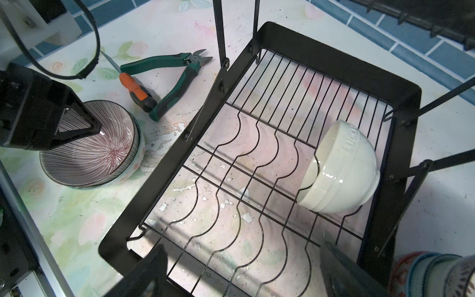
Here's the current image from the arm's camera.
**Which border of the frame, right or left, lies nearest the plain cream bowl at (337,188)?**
Right.

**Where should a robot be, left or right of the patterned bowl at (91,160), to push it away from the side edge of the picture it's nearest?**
Left.

